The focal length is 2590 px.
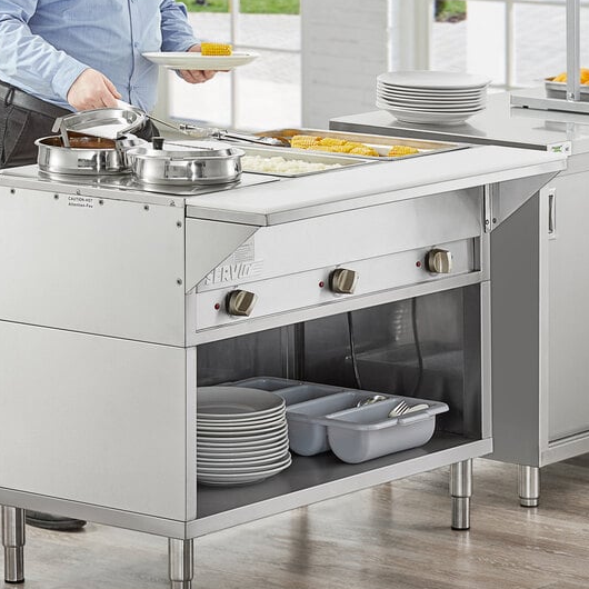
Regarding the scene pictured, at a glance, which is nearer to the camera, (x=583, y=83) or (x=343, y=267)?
(x=343, y=267)

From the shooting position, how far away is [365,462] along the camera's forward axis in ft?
19.5

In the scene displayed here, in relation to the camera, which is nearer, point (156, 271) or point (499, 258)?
point (156, 271)

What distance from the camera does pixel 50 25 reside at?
6282 mm

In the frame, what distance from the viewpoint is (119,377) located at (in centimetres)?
522

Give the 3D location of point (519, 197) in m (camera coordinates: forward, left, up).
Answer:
(6.08, -0.53, 0.23)

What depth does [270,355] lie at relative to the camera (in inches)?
266

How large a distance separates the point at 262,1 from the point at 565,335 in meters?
8.37

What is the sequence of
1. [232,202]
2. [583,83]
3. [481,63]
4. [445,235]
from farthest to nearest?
[481,63] → [583,83] → [445,235] → [232,202]

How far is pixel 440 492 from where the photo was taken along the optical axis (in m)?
6.78

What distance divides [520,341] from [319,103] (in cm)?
652

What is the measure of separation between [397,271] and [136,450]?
86 centimetres

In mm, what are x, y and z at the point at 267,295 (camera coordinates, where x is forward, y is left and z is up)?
(5314, 56, -1)

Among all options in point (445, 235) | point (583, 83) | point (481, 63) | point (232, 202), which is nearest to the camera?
point (232, 202)

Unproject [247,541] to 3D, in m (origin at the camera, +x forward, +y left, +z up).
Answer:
(6.21, 0.11, -0.59)

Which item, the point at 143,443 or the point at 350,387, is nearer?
the point at 143,443

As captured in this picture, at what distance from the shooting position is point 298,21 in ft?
50.5

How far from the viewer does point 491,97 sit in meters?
7.95

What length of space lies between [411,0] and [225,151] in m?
7.30

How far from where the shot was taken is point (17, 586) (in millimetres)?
5724

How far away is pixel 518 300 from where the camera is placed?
21.6 feet

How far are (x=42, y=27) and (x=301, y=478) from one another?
4.39 ft

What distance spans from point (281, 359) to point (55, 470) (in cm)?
147
